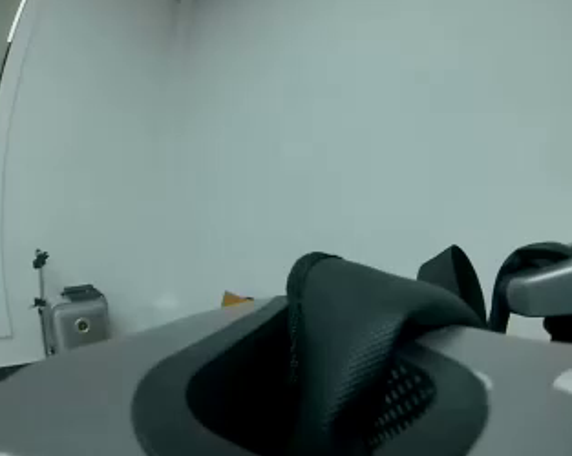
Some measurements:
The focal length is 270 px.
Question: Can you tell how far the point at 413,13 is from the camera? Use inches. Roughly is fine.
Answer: 32 in

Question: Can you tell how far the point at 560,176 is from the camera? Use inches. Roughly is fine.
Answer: 24 in

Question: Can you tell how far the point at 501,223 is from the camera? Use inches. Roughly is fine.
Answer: 29 in

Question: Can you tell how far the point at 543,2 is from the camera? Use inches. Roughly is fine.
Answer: 20 in

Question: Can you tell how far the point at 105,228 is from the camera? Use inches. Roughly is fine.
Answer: 64 in

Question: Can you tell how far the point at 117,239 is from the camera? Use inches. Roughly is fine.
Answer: 67 in

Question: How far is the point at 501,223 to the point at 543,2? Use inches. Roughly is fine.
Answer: 33 in

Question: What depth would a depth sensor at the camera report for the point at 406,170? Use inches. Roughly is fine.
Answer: 36 in

